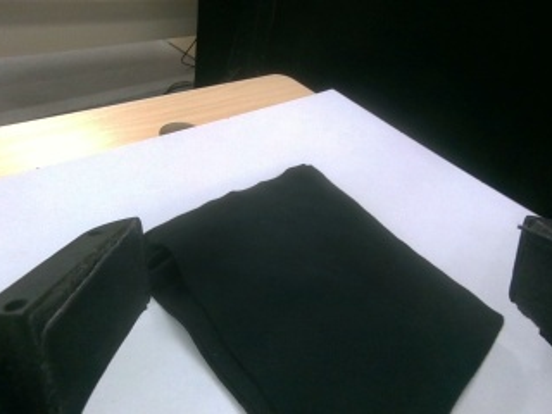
From this vantage point, how far off is the point at [342, 376]?
A: 22.7 cm
B: 6.3 cm
C: 12.0 cm
A
depth of the point at [325, 111]
A: 34.2 cm
B: 72.3 cm
C: 49.7 cm
C
Which of the point at [269, 280] or the point at [382, 256] is the shorter distance from the camera?
A: the point at [269, 280]
B: the point at [382, 256]
A
The point at [542, 116] is how far from the camera?
A: 41.4 cm
B: 60.4 cm
B
Which is further into the scene, the point at [430, 138] or the point at [202, 200]?
A: the point at [430, 138]
B: the point at [202, 200]
A
How far would I have to move to get from the point at [342, 376] to the point at [269, 280] in a straight line?
A: 7.7 cm
B: 32.8 cm
C: 15.9 cm
D: 3.7 cm
A
distance the point at [325, 111] and the point at [202, 200]
A: 211.9 cm
B: 50.4 cm
C: 103.4 cm
D: 24.6 cm
D
